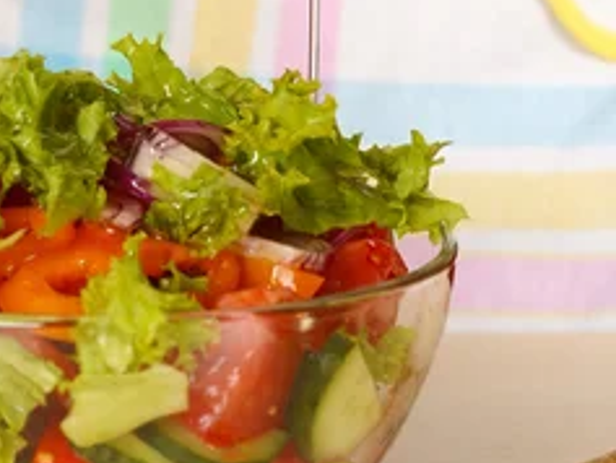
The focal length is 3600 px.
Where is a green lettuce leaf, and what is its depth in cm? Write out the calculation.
Pixel: (297, 149)
Endpoints: (118, 48), (453, 224)
Size in the image = √((453 − 118)² + (224 − 48)²) = 378 px
True size ≈ 10.8 cm
Depth = focal length × true size ÷ size in the image = 3600 × 10.8 ÷ 378 = 102.9 cm
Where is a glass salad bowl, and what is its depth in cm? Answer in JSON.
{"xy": [102, 451], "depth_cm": 96.1}
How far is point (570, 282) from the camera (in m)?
1.505
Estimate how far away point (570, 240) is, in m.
1.500
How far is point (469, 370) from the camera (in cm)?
124.3
